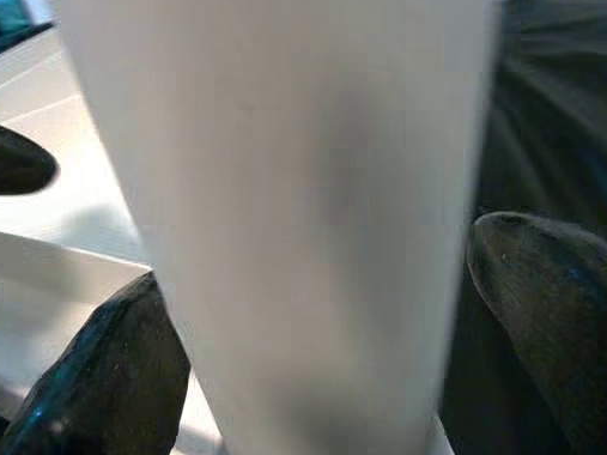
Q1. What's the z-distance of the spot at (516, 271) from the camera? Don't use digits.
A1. Eighty-two millimetres

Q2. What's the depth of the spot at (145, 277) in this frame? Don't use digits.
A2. Eighty millimetres

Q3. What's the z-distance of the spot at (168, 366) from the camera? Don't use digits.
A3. Seventy-eight millimetres

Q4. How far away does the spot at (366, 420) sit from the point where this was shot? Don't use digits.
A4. Seventy-four millimetres

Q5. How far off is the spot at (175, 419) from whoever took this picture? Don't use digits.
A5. Eighty-three millimetres

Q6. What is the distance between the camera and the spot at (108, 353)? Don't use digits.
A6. Sixty-six millimetres

